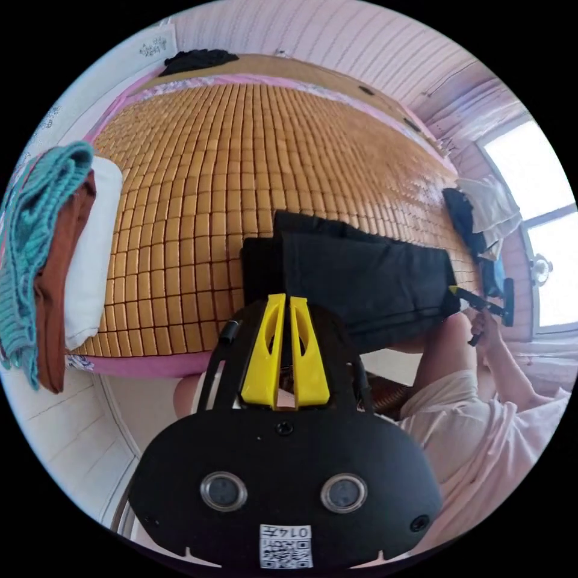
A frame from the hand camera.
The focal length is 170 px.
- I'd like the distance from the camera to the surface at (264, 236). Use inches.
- Roughly 10.2 in
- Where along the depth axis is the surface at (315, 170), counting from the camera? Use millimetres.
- Roughly 311 mm
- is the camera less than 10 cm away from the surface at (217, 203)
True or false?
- False
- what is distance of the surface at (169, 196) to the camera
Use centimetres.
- Roughly 21.8 cm
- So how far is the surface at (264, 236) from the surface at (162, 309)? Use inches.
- Roughly 7.6 in
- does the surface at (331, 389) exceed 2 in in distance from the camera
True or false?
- True
